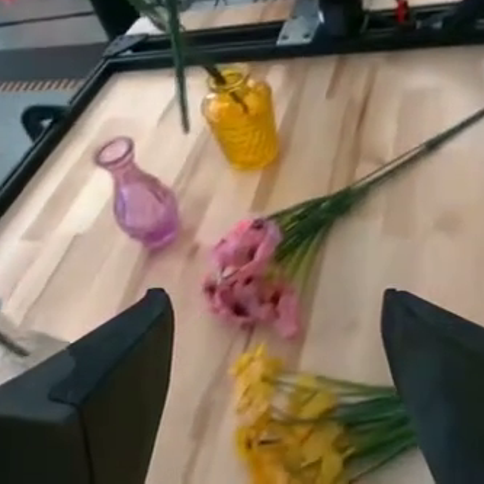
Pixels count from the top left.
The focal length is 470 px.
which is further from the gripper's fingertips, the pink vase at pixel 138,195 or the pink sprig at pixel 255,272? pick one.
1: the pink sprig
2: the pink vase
2
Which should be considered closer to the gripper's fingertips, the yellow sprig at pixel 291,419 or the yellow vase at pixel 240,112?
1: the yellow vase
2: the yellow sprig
2
